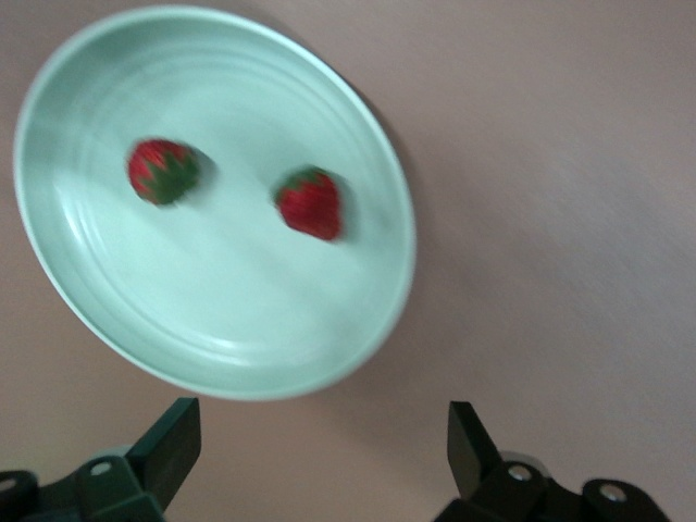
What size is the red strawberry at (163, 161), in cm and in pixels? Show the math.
True span ≈ 3.0 cm
Endpoints: (163, 139), (163, 203)
Span in pixels = 203 - 139 = 64 px
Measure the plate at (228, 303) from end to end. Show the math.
True span ≈ 19.7 cm
Endpoints: (55, 53), (375, 352)
Span in pixels = √((375 - 55)² + (352 - 53)²) = 438 px
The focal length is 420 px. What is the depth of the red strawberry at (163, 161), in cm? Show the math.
Depth = focal length · true span / span in pixels = 420 · 3.0 / 64 = 19.7 cm
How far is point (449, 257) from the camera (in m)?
0.22
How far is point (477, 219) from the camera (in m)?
0.21
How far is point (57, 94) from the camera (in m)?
0.19
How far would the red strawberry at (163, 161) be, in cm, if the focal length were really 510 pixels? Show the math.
Depth = focal length · true span / span in pixels = 510 · 3.0 / 64 = 23.9 cm
